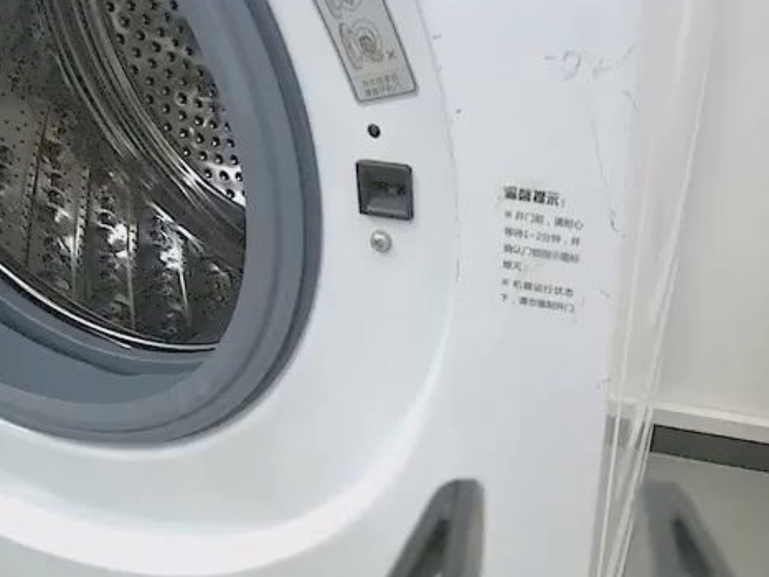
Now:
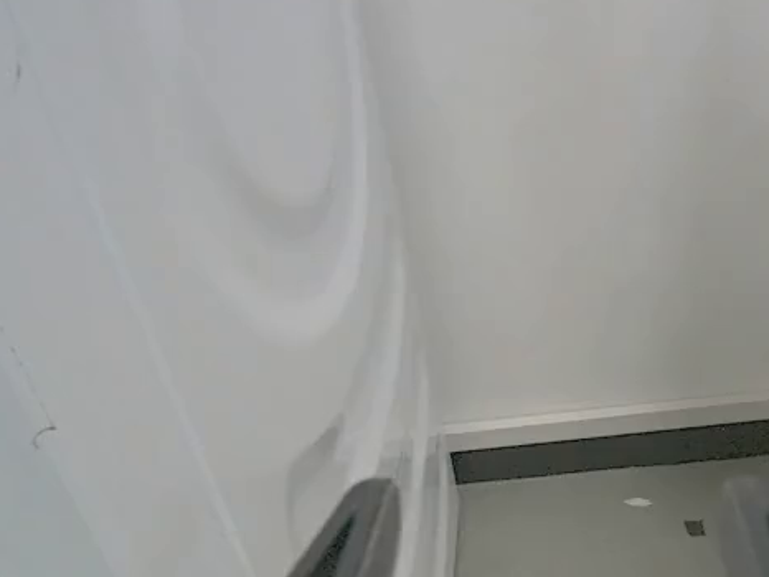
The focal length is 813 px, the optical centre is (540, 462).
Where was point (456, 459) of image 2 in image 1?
[655, 430]
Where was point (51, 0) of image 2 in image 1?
[657, 140]
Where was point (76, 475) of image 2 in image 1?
[605, 408]
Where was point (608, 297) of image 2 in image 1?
out of view
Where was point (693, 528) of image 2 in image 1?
out of view
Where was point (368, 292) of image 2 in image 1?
[663, 294]
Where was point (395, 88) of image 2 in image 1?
[711, 127]
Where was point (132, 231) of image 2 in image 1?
[639, 268]
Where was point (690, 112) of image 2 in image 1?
out of view
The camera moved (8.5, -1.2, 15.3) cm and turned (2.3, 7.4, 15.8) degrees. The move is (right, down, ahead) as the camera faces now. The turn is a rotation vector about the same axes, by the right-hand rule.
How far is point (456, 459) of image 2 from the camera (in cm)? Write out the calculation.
Match in image 1: (655, 430)
Lens distortion: small
Without the rotation = (655, 430) rotated by (-2.3, -7.4, -15.8) degrees = (542, 447)
Parallax in x = 542 - 456 = 86 px
Pixels from centre = 542 - 540 = 2 px
Depth = (focal length * move right - pixels from centre * move ahead) / parallax = (813 * 8.5 - 2 * 15.3) / 86 = (6910.5 - 30.6) / 86 = 6879.9 / 86 = 80.0 cm
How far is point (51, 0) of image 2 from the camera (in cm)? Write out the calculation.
Match in image 1: (657, 140)
Lens distortion: too large to triangulate
Estimated depth ~ 18.9 cm
